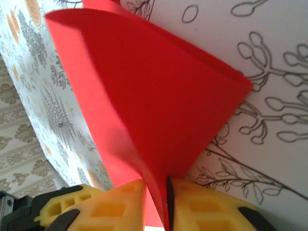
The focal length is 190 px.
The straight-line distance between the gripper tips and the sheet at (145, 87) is 5.4 cm.
